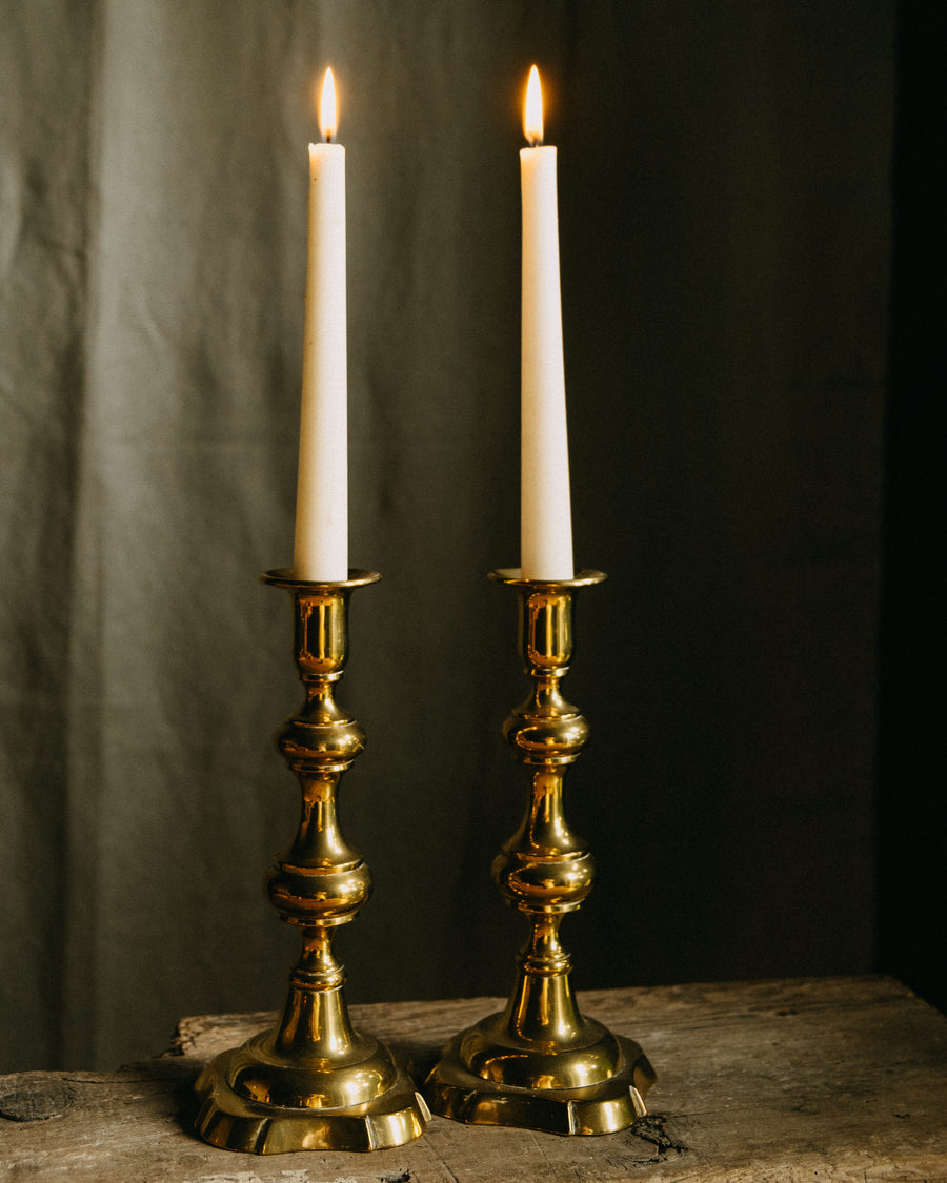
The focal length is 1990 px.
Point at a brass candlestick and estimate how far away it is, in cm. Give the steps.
Pixel: (314, 897)
Opposite edges: (309, 1147), (323, 585)
Apparent size = √((323 − 309)² + (1147 − 585)²) = 562 px
True size ≈ 24.7 cm
Distance = focal length × true size / apparent size = 1990 × 24.7 / 562 = 87.5 cm
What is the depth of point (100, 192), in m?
1.174
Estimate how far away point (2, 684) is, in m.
1.204
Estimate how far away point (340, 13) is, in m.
1.194
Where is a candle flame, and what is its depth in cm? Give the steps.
Pixel: (532, 109)
Opposite edges: (532, 147), (534, 66)
Apparent size = √((534 − 532)² + (147 − 66)²) = 81 px
True size ≈ 3.7 cm
Distance = focal length × true size / apparent size = 1990 × 3.7 / 81 = 90.9 cm
